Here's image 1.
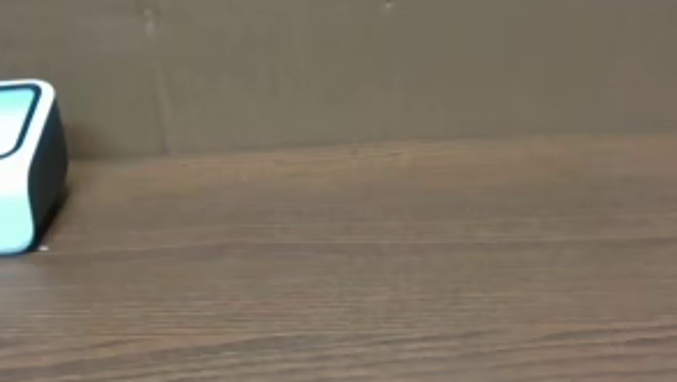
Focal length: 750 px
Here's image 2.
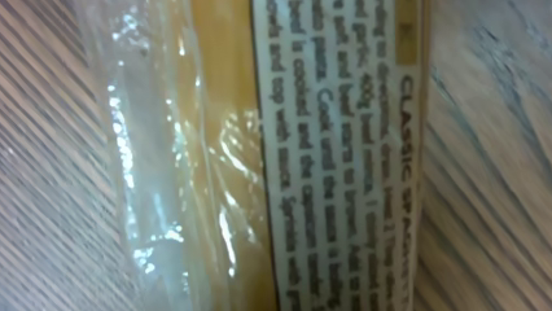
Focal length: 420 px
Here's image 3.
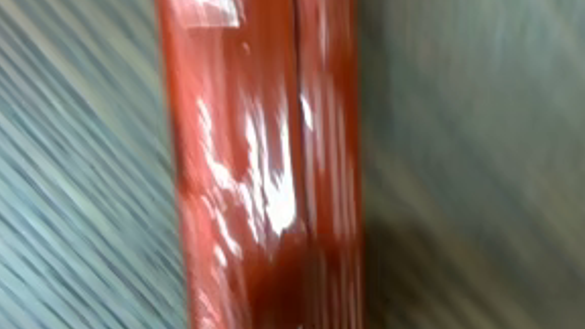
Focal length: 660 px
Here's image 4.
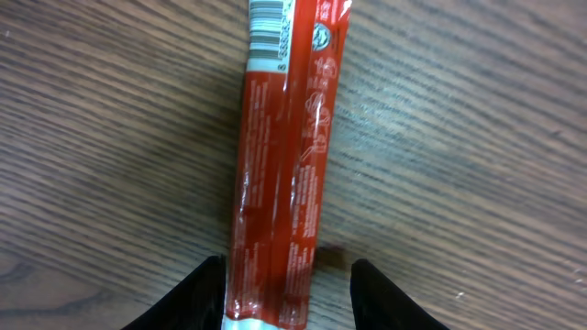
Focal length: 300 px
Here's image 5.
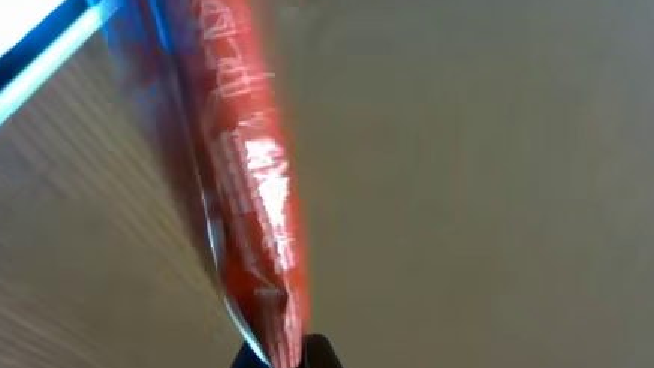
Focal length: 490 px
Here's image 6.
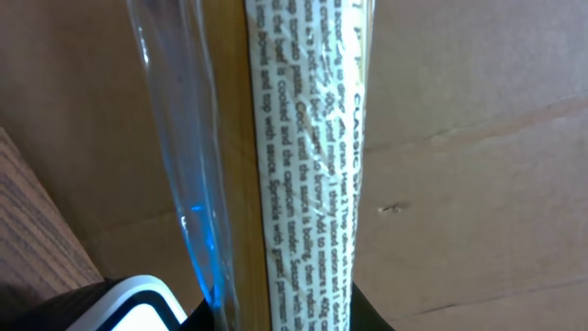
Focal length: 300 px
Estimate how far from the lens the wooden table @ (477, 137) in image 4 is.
The depth is 0.105 m.
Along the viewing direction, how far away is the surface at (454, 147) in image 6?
0.191 m, roughly.
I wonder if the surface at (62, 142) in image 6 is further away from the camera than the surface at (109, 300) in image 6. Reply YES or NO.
YES
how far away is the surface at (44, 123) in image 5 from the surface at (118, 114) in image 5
They're about 0.054 m apart.
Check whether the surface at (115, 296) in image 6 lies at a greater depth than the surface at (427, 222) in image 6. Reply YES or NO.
NO
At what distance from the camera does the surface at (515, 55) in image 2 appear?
Roughly 0.095 m from the viewpoint.
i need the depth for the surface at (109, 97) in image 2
Around 0.116 m.
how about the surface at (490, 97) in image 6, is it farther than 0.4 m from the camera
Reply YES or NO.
NO
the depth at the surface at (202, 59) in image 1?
About 0.610 m.
